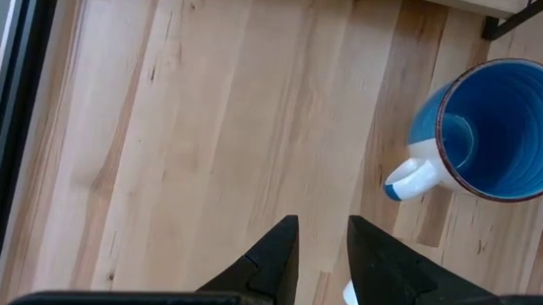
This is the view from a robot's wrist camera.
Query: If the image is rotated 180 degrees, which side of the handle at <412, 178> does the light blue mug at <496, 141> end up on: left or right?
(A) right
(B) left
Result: B
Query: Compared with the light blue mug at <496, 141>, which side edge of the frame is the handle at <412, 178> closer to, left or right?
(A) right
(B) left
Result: B
